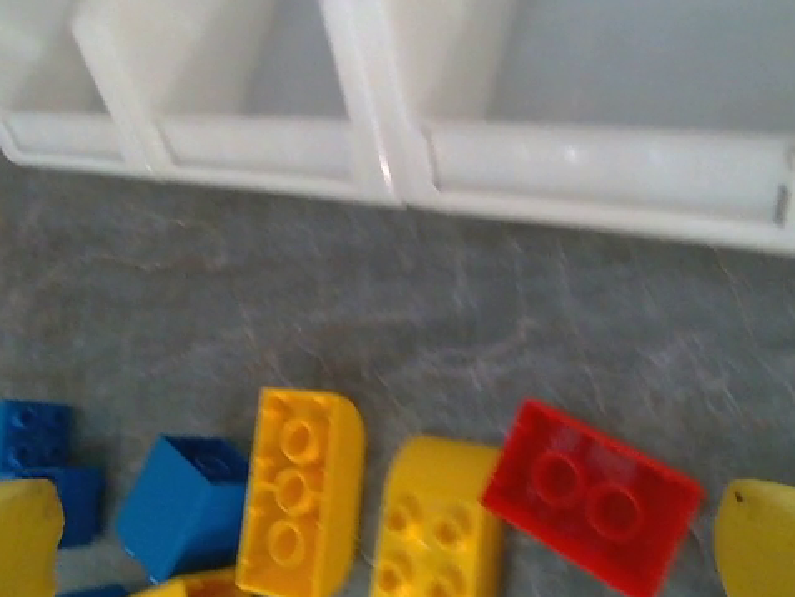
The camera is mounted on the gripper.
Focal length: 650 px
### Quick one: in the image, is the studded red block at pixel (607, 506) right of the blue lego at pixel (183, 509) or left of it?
right

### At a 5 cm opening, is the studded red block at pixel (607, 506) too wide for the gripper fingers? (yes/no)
no

